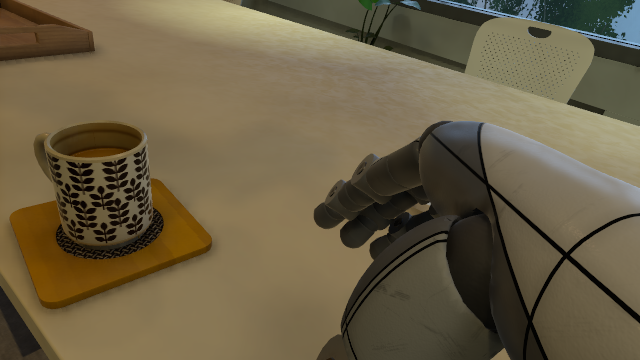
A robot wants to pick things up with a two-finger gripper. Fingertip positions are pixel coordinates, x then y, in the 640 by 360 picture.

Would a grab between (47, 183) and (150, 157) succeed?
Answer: Yes

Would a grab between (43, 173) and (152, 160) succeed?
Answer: Yes

